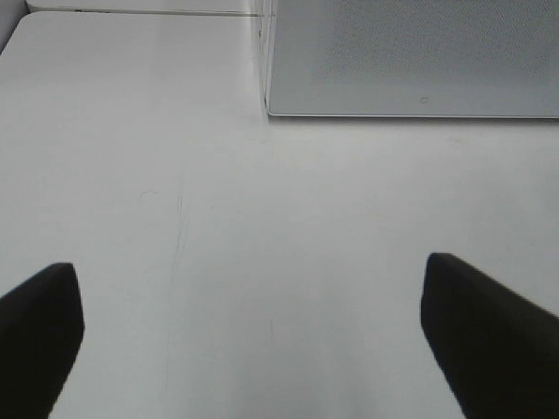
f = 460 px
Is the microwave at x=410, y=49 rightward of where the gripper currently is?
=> Yes.
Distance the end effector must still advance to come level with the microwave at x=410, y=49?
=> About 36.6 cm.
